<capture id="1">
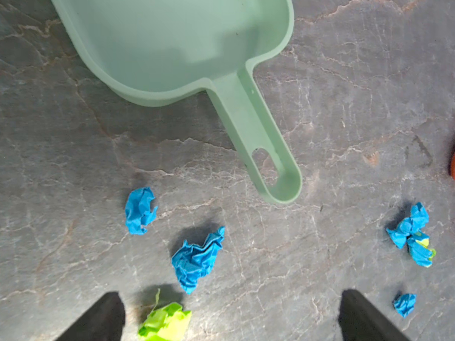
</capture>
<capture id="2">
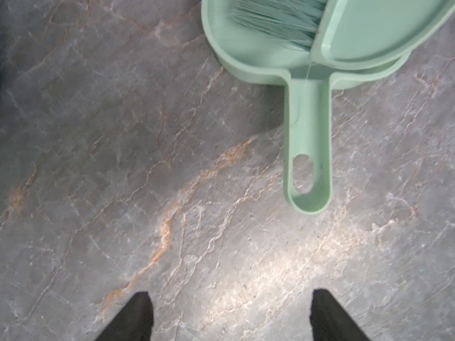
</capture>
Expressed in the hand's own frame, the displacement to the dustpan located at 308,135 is 5.4 centimetres to the right, 2.9 centimetres up and 9.0 centimetres forward.
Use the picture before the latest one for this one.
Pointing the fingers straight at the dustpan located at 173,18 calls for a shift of 3.3 centimetres to the left and 9.2 centimetres up.
